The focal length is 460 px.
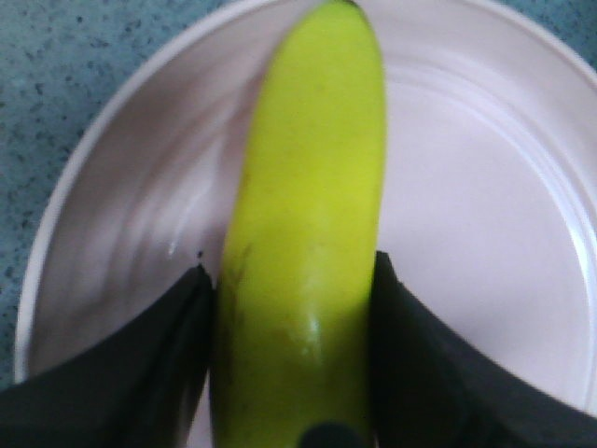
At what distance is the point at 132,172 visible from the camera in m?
0.121

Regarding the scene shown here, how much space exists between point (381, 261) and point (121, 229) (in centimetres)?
6.9

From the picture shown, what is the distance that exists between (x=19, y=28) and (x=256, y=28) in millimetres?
69

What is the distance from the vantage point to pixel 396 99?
149 mm

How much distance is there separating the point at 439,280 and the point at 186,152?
8.9 cm

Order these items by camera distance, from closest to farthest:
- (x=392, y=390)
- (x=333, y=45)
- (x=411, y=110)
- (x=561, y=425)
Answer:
1. (x=561, y=425)
2. (x=392, y=390)
3. (x=333, y=45)
4. (x=411, y=110)

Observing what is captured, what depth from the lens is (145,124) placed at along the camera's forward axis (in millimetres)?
118

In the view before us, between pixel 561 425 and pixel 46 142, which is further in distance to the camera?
pixel 46 142

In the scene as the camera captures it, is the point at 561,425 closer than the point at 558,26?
Yes

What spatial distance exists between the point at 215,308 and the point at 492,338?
94mm

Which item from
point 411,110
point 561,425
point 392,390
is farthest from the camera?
point 411,110

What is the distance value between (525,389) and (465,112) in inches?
4.02

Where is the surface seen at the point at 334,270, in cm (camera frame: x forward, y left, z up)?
(10.3, -0.8, -1.5)

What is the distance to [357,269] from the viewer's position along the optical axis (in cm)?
10.7

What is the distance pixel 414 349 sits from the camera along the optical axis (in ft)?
0.293

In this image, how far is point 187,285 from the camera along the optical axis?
0.349 feet

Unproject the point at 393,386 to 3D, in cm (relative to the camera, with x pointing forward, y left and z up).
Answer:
(9.6, -2.0, -3.8)

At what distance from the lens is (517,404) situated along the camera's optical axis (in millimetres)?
68

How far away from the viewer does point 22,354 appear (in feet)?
0.344

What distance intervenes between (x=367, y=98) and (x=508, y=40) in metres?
0.059

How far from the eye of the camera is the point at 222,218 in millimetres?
135

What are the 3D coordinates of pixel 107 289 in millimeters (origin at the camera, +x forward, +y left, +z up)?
(122, 51, -23)
